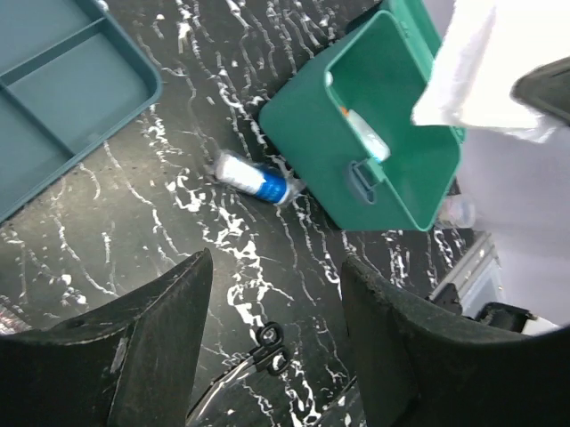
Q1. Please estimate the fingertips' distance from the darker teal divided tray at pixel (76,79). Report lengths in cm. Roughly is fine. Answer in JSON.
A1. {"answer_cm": 27}

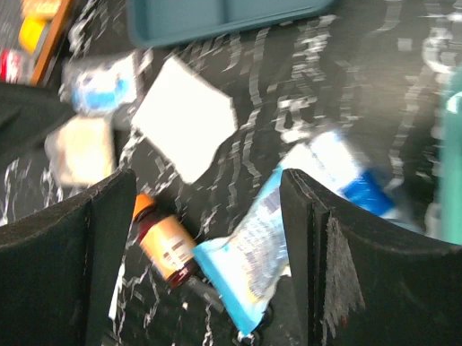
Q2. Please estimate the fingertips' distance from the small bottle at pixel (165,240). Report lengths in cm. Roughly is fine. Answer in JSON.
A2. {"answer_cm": 22}

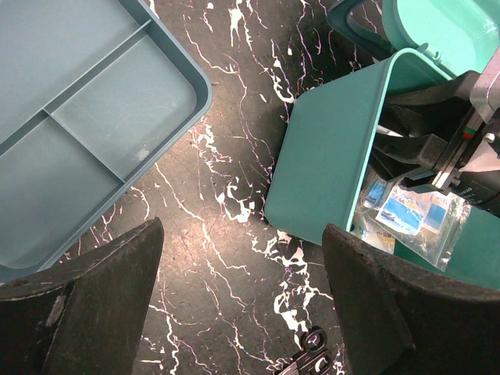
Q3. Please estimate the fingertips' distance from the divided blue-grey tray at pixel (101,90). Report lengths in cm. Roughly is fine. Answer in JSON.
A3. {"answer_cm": 17}

